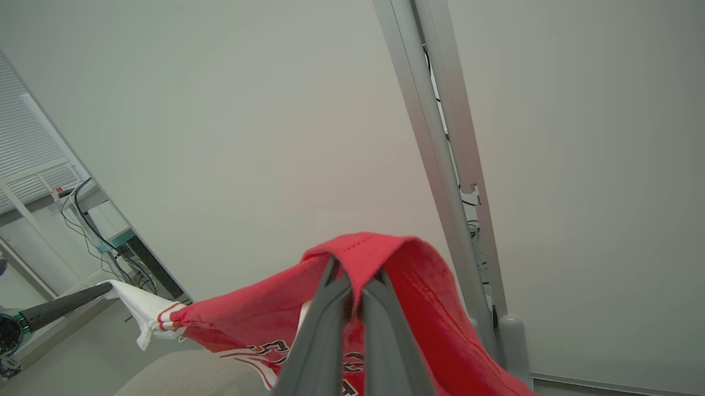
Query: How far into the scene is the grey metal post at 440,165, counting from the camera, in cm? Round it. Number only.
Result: 36
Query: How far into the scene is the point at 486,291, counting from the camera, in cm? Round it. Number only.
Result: 41
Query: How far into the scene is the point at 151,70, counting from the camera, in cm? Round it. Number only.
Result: 47
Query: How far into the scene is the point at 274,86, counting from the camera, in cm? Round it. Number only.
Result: 41
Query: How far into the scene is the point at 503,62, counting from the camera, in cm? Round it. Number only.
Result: 28
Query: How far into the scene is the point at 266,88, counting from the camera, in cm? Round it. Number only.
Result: 42
